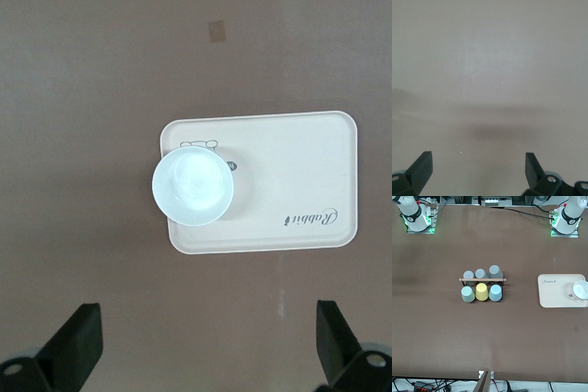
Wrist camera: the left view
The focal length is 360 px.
### Looking through the wrist camera, do I go up or down to face the tray seen at (306, 168) head-on?
Options: up | down
up

### Sideways move to line up with the tray seen at (306, 168), please.
Options: right: 125 millimetres | left: 125 millimetres
right: 125 millimetres

### How much more forward travel do the fingers need to be level with the tray seen at (306, 168)?
Options: 708 millimetres | 247 millimetres | 418 millimetres | 1197 millimetres
418 millimetres

